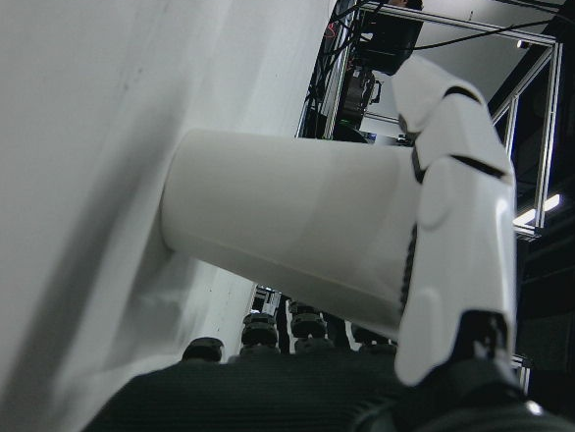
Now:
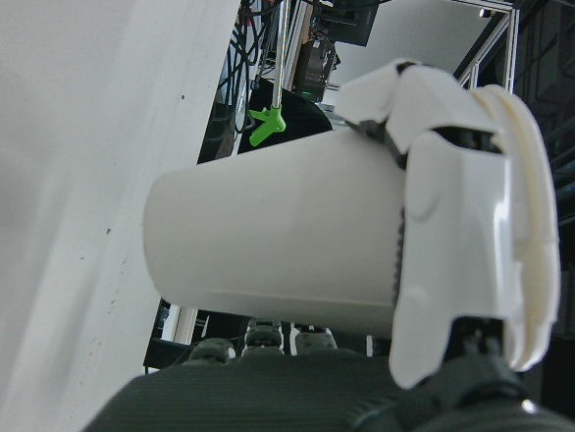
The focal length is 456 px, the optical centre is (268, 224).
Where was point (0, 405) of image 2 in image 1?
hidden
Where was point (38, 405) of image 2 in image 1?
hidden
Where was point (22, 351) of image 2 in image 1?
hidden
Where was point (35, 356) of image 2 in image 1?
hidden
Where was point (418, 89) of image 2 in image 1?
moved
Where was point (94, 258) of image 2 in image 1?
[217, 289]
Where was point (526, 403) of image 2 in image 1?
on the gripper
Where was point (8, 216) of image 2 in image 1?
[186, 255]
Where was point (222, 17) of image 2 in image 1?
[309, 62]
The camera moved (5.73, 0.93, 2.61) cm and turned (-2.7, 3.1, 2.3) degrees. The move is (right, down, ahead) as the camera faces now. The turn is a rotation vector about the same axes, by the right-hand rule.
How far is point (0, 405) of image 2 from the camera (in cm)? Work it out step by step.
Match in image 1: hidden, so can't triangulate
Depth ≈ 20.9 cm
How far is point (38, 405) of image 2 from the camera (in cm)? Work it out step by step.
Match in image 1: hidden, so can't triangulate
Depth ≈ 24.6 cm
